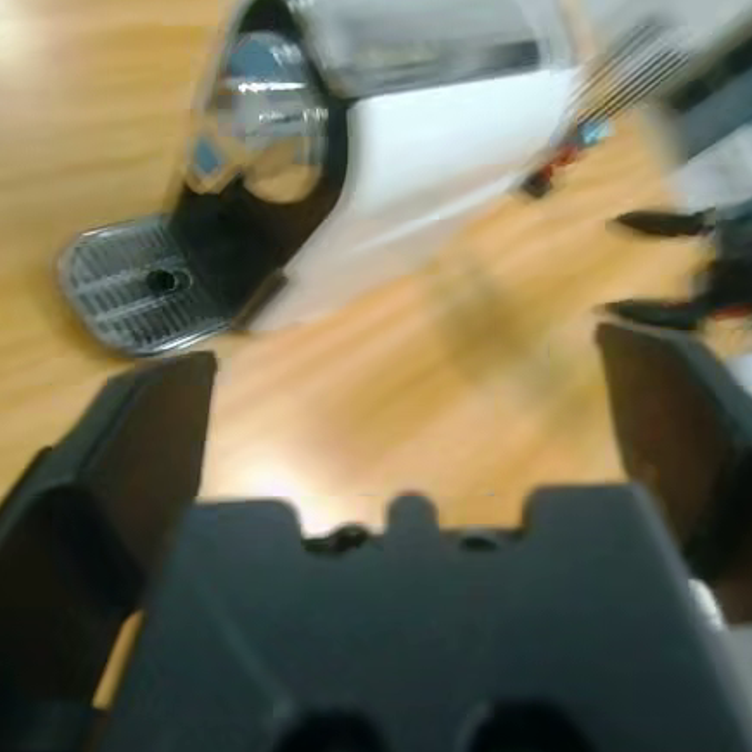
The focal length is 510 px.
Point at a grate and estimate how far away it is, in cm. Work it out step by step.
Location: (132, 287)
Endpoints: (86, 323), (186, 262)
Size in pixels = sqrt((186 - 86)^2 + (323 - 262)^2) = 117 px
Actual size ≈ 7.1 cm
Depth = focal length * actual size / size in pixels = 510 * 7.1 / 117 = 30.9 cm
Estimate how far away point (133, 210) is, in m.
0.34
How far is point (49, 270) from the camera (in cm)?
30.5
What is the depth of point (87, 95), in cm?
34.5
